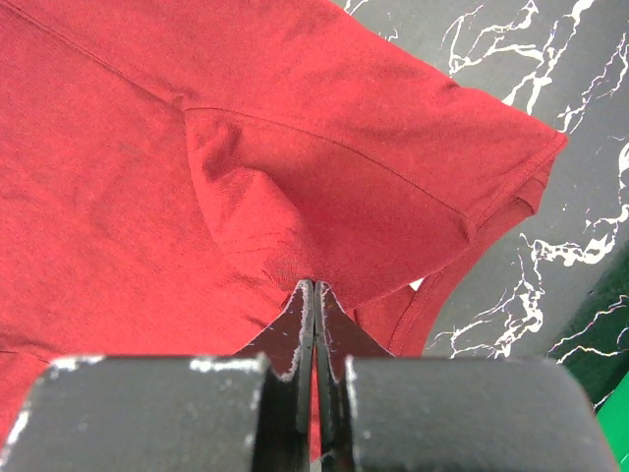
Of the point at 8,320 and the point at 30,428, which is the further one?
the point at 8,320

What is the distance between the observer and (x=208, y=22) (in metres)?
0.27

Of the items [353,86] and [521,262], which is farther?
[521,262]

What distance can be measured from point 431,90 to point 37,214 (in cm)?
29.2

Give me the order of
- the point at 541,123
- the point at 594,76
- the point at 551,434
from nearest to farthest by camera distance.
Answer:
1. the point at 551,434
2. the point at 541,123
3. the point at 594,76

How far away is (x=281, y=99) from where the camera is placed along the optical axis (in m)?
0.27

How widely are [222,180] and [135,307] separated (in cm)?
11.8

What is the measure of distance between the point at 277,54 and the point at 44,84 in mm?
165

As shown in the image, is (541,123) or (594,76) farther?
(594,76)

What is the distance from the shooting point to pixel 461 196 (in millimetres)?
270

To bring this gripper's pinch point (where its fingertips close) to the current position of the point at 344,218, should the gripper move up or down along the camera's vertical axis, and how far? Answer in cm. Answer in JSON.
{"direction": "up", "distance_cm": 3.4}

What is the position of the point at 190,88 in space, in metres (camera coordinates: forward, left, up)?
(0.268, 0.090, 0.106)

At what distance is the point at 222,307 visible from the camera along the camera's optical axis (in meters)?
0.28

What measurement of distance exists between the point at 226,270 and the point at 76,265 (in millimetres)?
109

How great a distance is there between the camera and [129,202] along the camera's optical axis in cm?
27.6

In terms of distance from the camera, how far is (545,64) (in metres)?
0.28

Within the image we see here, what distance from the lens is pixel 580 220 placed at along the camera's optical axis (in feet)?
0.96

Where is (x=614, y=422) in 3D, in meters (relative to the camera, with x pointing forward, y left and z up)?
(0.285, -0.221, -0.136)

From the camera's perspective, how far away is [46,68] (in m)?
0.27

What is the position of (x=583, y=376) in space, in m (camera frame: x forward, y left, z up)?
(0.301, -0.210, -0.108)

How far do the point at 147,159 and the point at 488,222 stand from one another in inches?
9.82

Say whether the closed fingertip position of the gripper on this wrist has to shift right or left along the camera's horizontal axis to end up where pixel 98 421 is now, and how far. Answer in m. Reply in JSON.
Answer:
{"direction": "left", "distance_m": 0.016}

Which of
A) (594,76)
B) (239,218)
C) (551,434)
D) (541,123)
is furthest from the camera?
(594,76)

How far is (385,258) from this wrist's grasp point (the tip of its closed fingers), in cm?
11.6

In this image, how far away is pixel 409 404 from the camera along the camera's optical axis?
0.03 meters

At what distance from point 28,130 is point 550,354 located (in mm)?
423

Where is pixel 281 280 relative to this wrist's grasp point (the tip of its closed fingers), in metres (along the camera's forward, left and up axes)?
(0.058, 0.018, -0.002)
